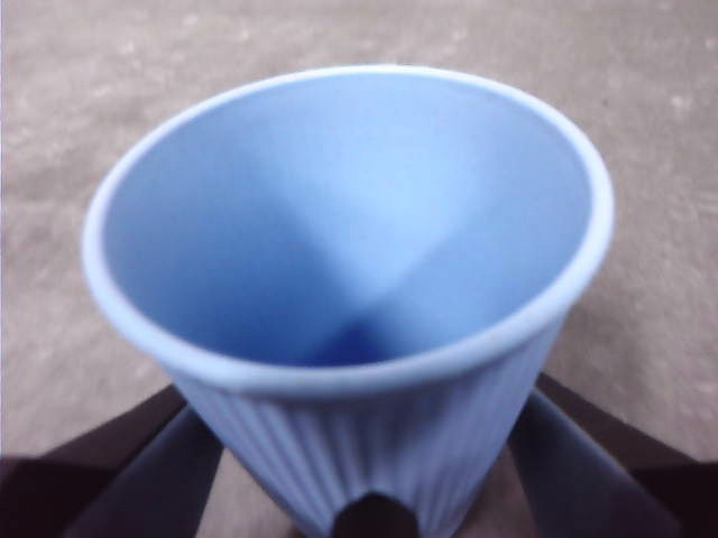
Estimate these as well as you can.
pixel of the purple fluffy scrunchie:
No purple fluffy scrunchie in this image.
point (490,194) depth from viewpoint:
101 mm.
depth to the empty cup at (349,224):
122 mm.
